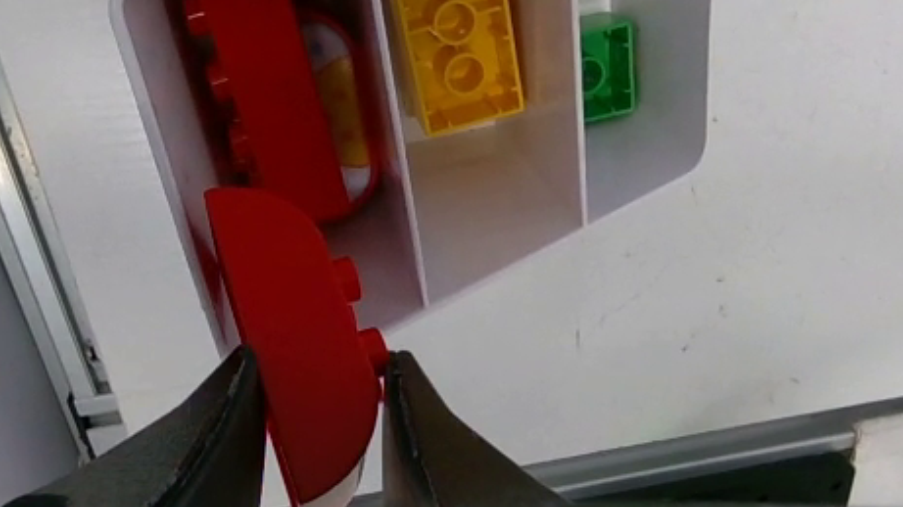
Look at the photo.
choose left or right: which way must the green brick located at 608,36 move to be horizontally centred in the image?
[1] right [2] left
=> 2
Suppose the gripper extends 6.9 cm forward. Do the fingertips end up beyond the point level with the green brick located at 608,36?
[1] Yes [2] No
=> 2
